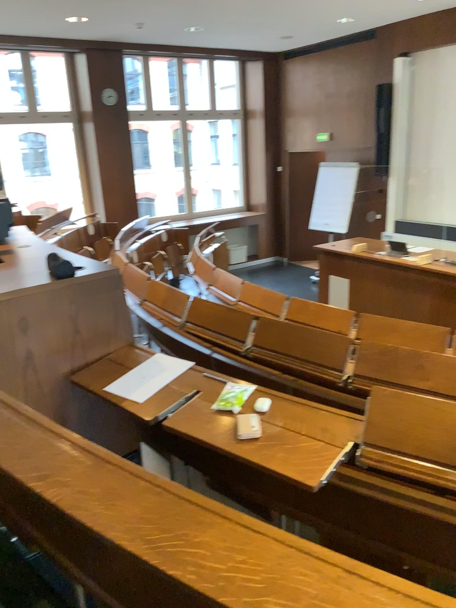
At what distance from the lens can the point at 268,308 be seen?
142 inches

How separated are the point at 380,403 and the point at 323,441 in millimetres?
202

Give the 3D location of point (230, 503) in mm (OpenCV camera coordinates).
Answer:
(14, 876, 2148)

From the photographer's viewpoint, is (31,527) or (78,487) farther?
(31,527)

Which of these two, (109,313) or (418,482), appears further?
(109,313)

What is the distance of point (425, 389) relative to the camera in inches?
76.9

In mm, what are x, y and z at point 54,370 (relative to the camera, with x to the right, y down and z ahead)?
(-703, 299, 2064)

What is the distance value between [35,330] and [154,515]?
51.4 inches

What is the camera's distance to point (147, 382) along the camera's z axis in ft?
6.34

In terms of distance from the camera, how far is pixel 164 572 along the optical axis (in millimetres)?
776

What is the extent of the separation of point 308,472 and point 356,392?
3.44ft

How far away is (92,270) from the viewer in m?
2.20

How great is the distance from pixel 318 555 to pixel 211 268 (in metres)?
3.97

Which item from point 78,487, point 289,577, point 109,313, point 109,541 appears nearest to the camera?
point 289,577

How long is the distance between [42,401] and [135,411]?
1.63 ft

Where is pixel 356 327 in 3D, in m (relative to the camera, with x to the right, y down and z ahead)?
(0.77, 0.18, 3.00)

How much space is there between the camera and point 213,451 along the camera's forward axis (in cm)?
156

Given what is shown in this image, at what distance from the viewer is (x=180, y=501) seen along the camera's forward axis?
0.88 meters

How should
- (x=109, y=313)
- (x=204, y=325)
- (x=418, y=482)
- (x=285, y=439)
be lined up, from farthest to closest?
(x=204, y=325), (x=109, y=313), (x=285, y=439), (x=418, y=482)

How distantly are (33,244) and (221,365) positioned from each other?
127cm

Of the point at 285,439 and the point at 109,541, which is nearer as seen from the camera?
the point at 109,541

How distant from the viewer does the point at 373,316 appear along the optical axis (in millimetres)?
3188

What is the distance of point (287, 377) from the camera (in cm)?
263
